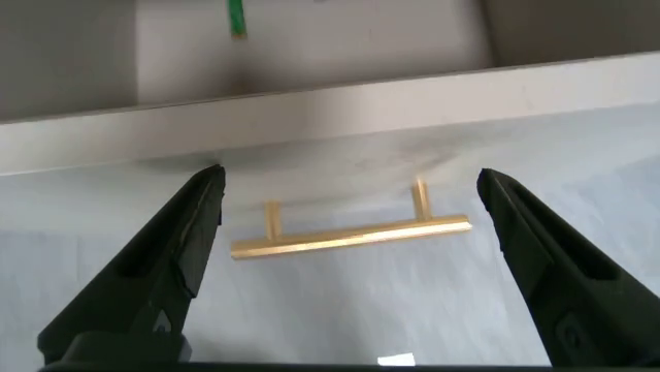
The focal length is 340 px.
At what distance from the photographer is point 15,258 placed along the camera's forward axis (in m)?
0.644
